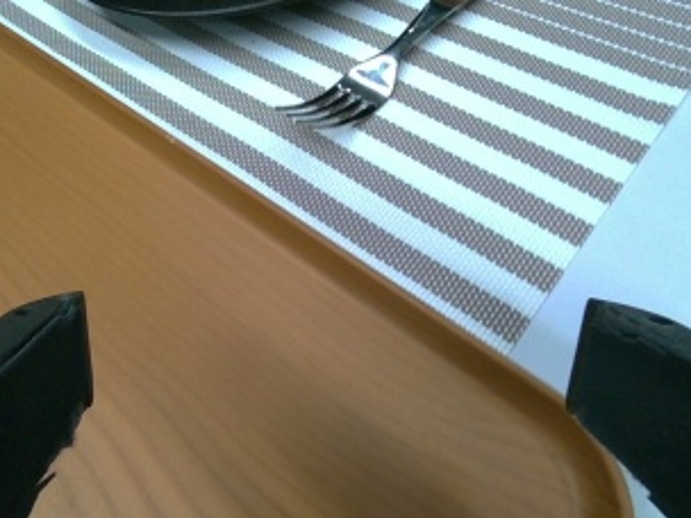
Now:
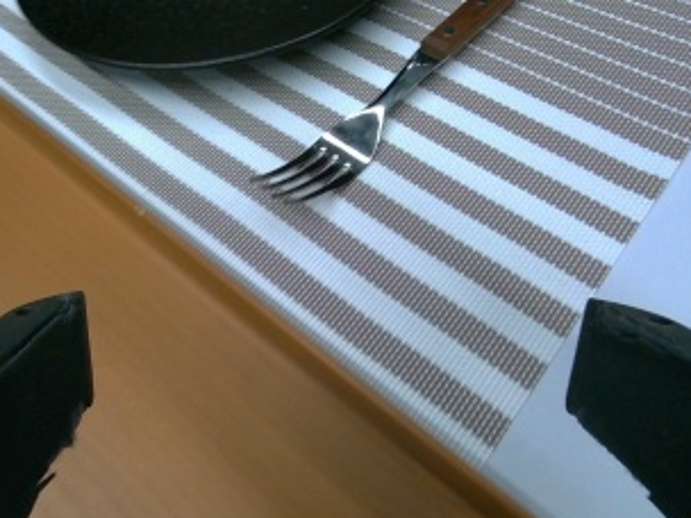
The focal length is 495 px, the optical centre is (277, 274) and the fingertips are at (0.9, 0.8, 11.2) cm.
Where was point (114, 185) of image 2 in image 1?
[142, 123]
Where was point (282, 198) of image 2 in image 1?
[305, 133]
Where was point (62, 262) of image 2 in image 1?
[95, 191]
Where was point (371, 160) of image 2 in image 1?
[388, 98]
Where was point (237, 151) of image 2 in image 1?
[258, 92]
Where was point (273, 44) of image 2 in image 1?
out of view
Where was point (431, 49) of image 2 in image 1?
out of view
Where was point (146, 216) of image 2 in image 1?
[174, 145]
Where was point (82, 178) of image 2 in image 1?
[112, 115]
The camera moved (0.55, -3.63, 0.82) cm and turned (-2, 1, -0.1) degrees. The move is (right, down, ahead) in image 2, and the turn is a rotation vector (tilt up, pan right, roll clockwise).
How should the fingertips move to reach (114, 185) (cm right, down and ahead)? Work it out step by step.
Match in image 1: (142, 123)
Lens distortion: small
Corrected for the turn = (142, 123) rotated by (2, -1, 0.1) degrees = (131, 103)
Shift in y = 103 - 185 = -82 px
Pixels from centre = 103 - 274 = -171 px
Depth = (focal length * move down - pixels from centre * move ahead) / shift = (495 * (-3.63) - (-171) * 0.82) / (-82) = (-1796.85 - (-140.22)) / (-82) = -1656.63 / (-82) = 20.2 cm
Right of the camera = (x - centre x) * depth / focal length = (114 - 277) * 20.2 / 495 = -6.7 cm
Down from the camera = (y - centre y) * depth / focal length = (185 - 274) * 20.2 / 495 = -3.6 cm
From the fingertips = (right, down, depth) - fingertips = (-6.7, -3.6, 20.2) - (0.9, 0.8, 11.2) = (-7.6, -4.4, 9.0) cm
Would the fingertips close on that exact spot? no
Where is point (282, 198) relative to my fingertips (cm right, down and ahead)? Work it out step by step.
Match in image 1: (305, 133)
Lens distortion: small
Corrected for the turn = (305, 133) rotated by (2, -1, 0.1) degrees = (297, 114)
Shift in y = 114 - 198 = -84 px
Pixels from centre = 114 - 274 = -160 px
Depth = (focal length * move down - pixels from centre * move ahead) / shift = (495 * (-3.63) - (-160) * 0.82) / (-84) = (-1796.85 - (-131.2)) / (-84) = -1665.65 / (-84) = 19.8 cm
Right of the camera = (x - centre x) * depth / focal length = (282 - 277) * 19.8 / 495 = 0.2 cm
Down from the camera = (y - centre y) * depth / focal length = (198 - 274) * 19.8 / 495 = -3.0 cm
From the fingertips = (right, down, depth) - fingertips = (0.2, -3.0, 19.8) - (0.9, 0.8, 11.2) = (-0.7, -3.8, 8.6) cm
Would the fingertips close on that exact spot? no
